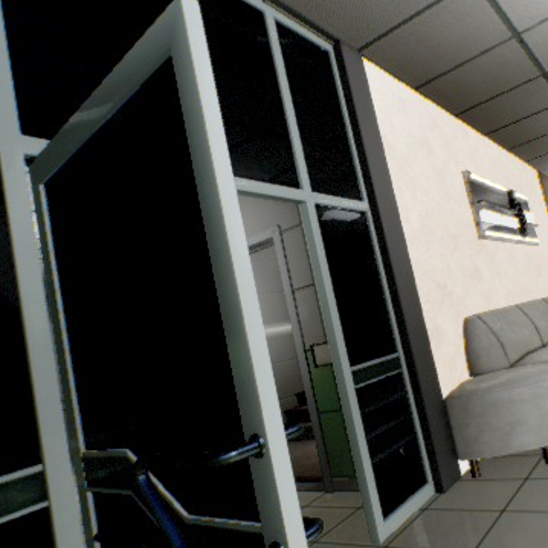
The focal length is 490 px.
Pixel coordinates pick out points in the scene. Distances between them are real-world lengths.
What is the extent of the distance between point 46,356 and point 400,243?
2528 millimetres

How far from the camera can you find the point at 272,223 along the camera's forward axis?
416 cm

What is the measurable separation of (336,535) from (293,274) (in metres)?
1.94

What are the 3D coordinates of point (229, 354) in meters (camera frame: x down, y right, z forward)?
(0.18, -0.09, 1.08)

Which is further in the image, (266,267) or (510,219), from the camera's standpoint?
(266,267)

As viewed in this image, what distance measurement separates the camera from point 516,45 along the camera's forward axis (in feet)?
13.2

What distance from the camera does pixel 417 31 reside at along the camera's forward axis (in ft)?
11.9

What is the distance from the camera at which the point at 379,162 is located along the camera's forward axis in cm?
359

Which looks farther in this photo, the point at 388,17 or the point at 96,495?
the point at 388,17

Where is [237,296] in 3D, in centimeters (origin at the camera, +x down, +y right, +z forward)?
(5, -7, 105)

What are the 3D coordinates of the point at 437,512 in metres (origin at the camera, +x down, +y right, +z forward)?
(1.45, 1.00, 2.82)

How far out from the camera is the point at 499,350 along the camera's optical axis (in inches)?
149

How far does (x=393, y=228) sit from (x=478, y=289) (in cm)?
163

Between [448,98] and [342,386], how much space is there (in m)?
3.46

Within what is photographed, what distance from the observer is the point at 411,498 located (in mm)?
2934

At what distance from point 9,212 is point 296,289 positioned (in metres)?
2.51

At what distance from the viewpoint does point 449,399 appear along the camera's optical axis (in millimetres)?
3297

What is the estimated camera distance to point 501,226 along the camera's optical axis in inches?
216

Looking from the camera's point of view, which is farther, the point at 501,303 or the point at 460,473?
the point at 501,303

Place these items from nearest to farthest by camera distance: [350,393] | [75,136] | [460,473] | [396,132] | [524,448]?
[75,136] < [350,393] < [524,448] < [460,473] < [396,132]

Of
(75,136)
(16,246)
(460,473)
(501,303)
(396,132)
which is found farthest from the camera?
(501,303)

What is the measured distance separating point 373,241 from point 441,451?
1524mm

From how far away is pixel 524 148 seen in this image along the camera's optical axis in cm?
678
